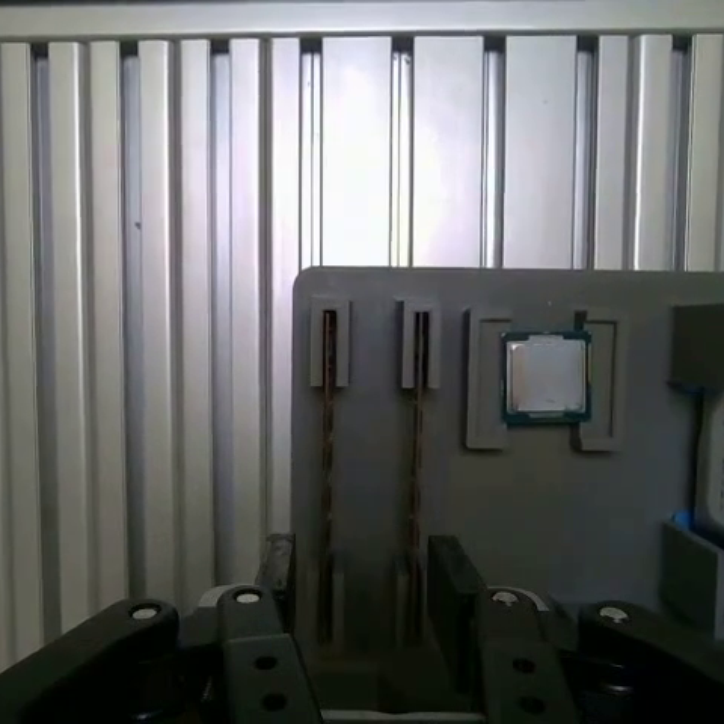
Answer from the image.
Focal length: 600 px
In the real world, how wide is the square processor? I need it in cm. 3.5 cm
